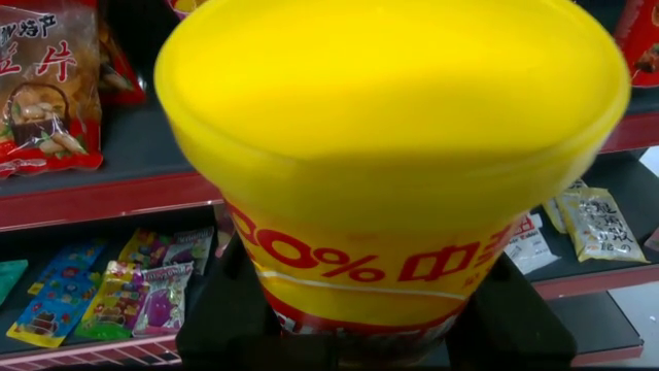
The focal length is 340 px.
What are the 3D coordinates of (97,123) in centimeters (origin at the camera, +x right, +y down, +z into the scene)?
(-28.3, -8.5, 40.6)

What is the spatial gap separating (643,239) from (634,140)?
519 mm

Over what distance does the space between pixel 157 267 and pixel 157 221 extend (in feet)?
0.438

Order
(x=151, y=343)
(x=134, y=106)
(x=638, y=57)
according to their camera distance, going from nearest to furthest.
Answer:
(x=638, y=57) < (x=134, y=106) < (x=151, y=343)

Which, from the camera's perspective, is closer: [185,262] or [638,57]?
[638,57]

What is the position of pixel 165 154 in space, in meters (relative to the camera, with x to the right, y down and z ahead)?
(-0.186, -0.044, 0.378)

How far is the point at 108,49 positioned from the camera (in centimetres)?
46.3

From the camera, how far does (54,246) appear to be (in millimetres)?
812

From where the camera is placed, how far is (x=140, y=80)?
493 mm

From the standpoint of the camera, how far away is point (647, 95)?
1.219ft

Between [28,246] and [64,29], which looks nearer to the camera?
[64,29]

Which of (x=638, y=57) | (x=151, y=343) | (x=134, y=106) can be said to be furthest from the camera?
(x=151, y=343)

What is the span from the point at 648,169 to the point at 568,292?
45.9 centimetres

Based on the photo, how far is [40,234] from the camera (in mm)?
824

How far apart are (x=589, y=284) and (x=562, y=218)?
0.147 meters

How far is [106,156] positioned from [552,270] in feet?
2.648

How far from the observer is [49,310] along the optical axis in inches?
27.89

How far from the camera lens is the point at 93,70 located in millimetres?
420

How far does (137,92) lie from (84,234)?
53.2 cm

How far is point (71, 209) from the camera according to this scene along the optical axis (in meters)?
0.368

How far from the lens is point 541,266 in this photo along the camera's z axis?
27.09 inches

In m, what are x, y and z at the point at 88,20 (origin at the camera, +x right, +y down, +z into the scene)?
(-0.308, -0.221, 0.423)

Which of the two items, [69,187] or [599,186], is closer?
[69,187]
